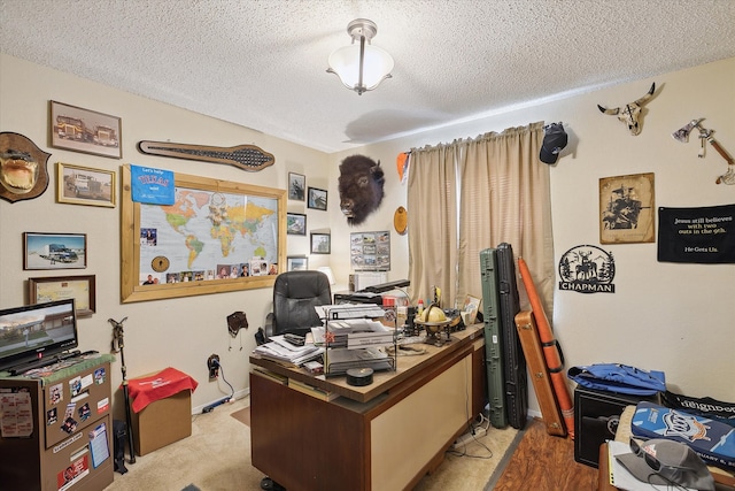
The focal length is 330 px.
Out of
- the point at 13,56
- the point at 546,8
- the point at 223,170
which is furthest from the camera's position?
the point at 223,170

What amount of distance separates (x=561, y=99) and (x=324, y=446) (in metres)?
2.93

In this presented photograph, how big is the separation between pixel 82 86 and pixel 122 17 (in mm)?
897

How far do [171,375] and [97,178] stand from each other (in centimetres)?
152

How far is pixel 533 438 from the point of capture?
95.0 inches

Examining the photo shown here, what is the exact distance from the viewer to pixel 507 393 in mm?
2584

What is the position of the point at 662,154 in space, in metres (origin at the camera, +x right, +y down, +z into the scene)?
(2.01, -0.62, 2.27)

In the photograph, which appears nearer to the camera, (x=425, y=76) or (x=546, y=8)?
(x=546, y=8)

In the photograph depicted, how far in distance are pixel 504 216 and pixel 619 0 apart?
5.14 ft

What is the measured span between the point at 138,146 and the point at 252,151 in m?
0.97

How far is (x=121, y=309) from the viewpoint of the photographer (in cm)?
244

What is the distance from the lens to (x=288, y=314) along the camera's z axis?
293cm

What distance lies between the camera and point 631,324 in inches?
93.8

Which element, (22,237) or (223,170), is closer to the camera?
(22,237)

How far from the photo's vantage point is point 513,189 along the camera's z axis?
2.80m

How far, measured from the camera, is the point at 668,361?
2246mm

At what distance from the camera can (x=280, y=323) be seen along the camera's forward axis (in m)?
2.87

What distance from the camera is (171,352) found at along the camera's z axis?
2.70m

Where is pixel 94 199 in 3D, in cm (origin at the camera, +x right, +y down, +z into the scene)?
(-189, -32, 232)

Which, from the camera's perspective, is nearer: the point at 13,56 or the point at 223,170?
the point at 13,56

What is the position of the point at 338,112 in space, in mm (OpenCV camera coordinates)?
(-255, -1161, 2910)

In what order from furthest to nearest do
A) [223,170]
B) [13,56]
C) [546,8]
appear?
1. [223,170]
2. [13,56]
3. [546,8]

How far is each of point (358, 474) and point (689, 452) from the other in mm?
1210
